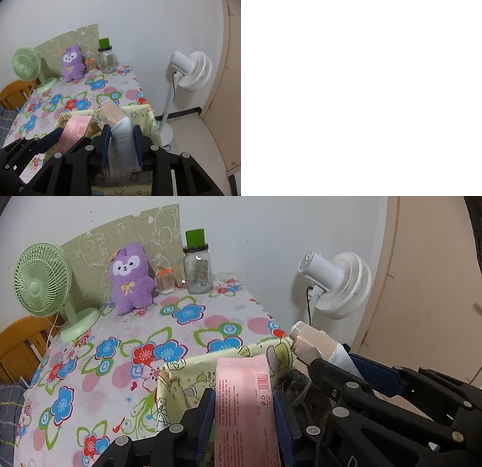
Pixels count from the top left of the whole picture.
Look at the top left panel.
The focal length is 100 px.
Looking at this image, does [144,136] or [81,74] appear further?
[81,74]

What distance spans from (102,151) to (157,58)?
2.309 ft

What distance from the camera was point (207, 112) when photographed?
88.6cm

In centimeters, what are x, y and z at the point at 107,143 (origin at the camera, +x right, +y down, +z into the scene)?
(-1.2, 4.4, 9.5)

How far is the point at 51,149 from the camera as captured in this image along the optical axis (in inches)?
5.55

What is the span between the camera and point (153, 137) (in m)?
0.149

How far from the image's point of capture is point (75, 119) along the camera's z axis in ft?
0.482

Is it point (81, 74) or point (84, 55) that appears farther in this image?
point (84, 55)

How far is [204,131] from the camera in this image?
0.873 metres

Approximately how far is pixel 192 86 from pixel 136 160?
0.550 metres

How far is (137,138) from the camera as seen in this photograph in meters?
0.092

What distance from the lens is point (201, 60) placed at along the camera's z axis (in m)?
0.417

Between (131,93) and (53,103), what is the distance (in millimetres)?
348

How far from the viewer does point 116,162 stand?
0.099m

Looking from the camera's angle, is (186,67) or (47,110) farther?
(186,67)

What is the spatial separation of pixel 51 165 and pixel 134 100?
32.1 centimetres

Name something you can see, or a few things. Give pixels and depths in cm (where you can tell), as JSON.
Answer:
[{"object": "white standing fan", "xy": [188, 70], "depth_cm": 49.9}, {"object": "bin", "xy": [148, 119], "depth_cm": 18.4}, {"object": "wooden chair", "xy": [12, 94]}]

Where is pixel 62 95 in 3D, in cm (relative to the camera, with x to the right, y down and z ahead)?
(-27.8, -1.3, 44.4)
